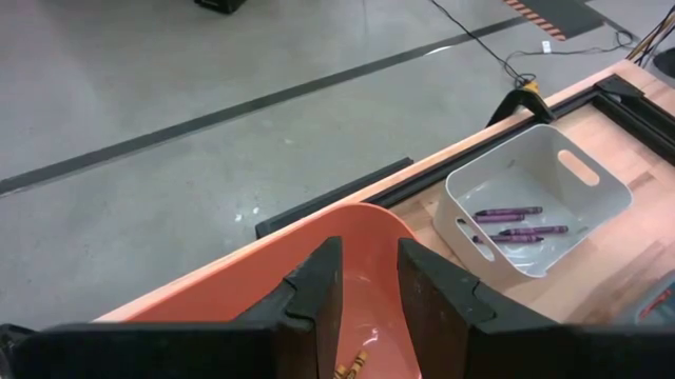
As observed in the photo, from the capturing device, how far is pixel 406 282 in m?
0.095

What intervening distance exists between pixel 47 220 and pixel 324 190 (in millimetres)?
1070

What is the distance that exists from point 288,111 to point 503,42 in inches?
57.47

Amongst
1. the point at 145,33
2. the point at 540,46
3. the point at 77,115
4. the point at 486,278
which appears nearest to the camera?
the point at 486,278

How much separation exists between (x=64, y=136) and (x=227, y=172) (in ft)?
2.538

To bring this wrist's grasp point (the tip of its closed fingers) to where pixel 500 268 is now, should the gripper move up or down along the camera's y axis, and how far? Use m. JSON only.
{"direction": "down", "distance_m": 0.060}

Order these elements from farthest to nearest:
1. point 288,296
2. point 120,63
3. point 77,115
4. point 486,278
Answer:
point 120,63, point 77,115, point 486,278, point 288,296

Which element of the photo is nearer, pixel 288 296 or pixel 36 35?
pixel 288 296

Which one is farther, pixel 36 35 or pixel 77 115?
pixel 36 35

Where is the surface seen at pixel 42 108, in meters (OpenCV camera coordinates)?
(-1.409, -0.396, 1.598)

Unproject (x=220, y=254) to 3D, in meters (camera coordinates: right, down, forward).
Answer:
(-0.441, 0.228, 1.258)

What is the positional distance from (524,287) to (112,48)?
2251 millimetres

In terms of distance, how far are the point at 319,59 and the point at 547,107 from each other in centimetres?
160.1

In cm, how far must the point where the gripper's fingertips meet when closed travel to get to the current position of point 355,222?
20.9

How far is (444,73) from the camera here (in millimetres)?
1932

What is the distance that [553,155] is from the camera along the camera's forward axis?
0.449 m

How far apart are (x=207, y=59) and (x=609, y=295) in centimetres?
198.9

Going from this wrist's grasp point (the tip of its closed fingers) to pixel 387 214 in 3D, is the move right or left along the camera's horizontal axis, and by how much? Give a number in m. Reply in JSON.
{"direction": "right", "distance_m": 0.032}

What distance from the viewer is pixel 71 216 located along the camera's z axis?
1310 millimetres

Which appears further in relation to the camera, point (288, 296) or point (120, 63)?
point (120, 63)

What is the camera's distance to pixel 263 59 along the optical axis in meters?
1.899

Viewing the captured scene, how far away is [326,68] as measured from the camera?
189.1cm

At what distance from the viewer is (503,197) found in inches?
18.25

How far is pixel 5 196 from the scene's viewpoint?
4.395 ft

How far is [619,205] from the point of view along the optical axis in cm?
39.0

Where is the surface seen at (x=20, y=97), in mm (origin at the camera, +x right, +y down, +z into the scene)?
(-1537, -458, 1625)

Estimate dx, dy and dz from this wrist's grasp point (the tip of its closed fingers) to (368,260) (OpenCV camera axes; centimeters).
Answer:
(2.0, 5.3, 25.4)
